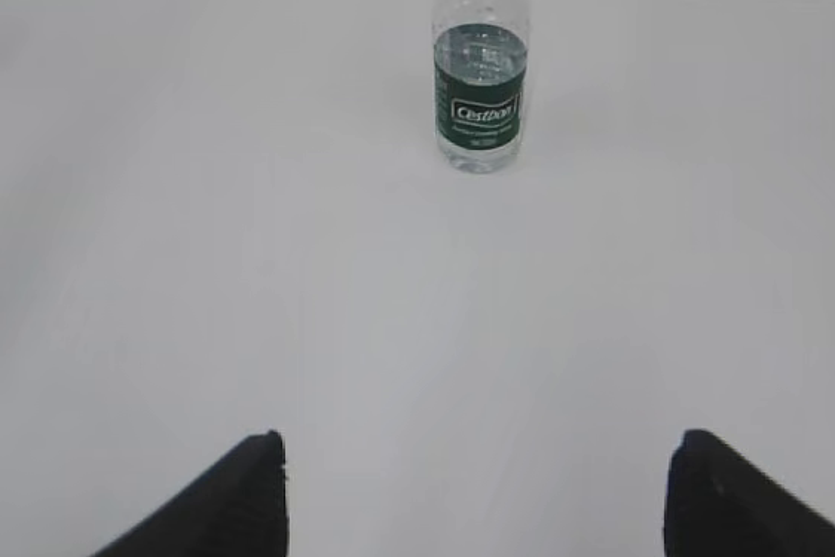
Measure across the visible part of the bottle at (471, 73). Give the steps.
Real size ≈ 5.4 cm
Opposite edges: (436, 73), (525, 73)
Size in pixels = 525 − 436 = 89 px
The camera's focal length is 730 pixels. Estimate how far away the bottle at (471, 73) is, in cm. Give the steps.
Distance from the camera = focal length × real size ÷ size in pixels = 730 × 5.4 ÷ 89 = 44.3 cm
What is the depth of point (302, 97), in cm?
54.2
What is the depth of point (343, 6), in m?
0.606
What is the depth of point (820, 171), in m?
0.514
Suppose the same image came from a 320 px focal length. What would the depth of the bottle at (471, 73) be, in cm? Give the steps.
Distance from the camera = focal length × real size ÷ size in pixels = 320 × 5.4 ÷ 89 = 19.4 cm
